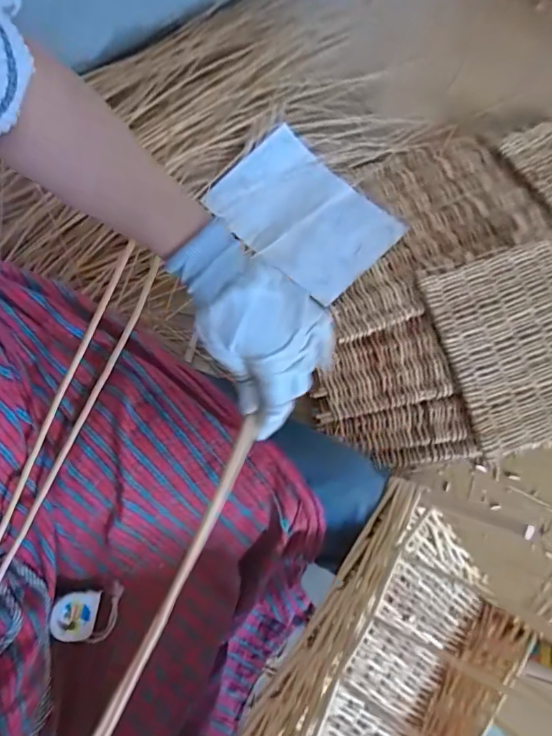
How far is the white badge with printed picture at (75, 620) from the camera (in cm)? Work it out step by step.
Endpoints: (75, 591), (75, 643)
True size ≈ 5.6 cm
Size in pixels = 643 − 591 = 52 px
Focal length ≈ 480 px
Distance from the camera = focal length × true size ÷ size in pixels = 480 × 5.6 ÷ 52 = 51.7 cm
